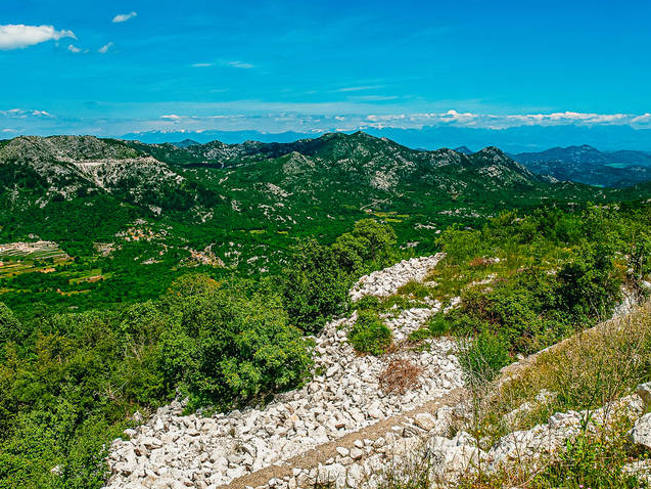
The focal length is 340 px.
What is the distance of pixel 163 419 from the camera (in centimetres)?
1134

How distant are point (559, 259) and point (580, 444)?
601 inches

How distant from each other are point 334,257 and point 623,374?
22045 millimetres

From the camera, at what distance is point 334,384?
11.4 m

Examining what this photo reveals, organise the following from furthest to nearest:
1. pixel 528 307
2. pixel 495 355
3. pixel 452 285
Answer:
pixel 452 285
pixel 528 307
pixel 495 355

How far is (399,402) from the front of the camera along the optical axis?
9850 mm

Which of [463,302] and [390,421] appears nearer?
[390,421]

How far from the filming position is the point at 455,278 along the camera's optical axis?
17684mm

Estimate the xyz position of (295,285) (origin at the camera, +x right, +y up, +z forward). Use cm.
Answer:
(-157, -224, 1838)

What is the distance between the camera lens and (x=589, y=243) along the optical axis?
1392cm

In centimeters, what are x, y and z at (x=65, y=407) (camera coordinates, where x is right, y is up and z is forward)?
(-1221, -770, 1635)

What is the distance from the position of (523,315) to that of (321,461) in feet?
30.3

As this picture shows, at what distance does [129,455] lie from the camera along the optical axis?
962 centimetres

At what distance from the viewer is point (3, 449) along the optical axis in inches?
582

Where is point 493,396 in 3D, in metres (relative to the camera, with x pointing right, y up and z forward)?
(3.41, -3.10, 6.99)

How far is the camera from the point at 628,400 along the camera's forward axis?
4972 mm

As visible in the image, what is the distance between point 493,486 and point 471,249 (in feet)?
59.2

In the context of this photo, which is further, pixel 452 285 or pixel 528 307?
pixel 452 285

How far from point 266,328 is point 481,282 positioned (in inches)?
424

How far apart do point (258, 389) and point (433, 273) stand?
12.0 m

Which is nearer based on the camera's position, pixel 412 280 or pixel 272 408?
pixel 272 408

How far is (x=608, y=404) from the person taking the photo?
193 inches

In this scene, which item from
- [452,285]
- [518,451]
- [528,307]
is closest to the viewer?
[518,451]
